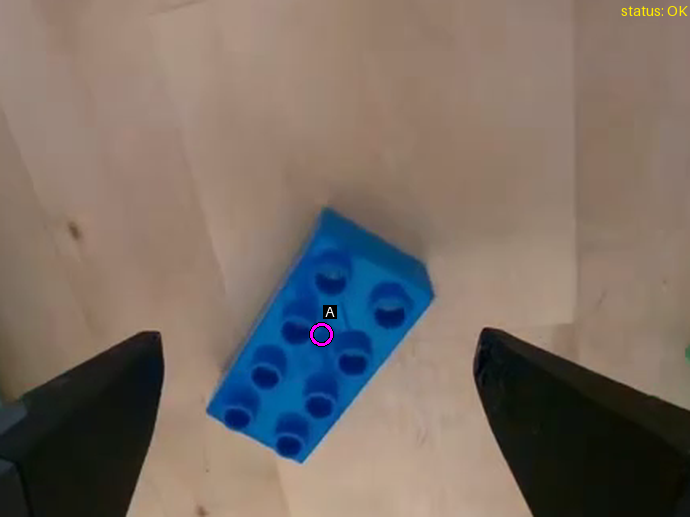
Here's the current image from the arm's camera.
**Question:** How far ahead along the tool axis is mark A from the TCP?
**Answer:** 28mm from the fingertips.

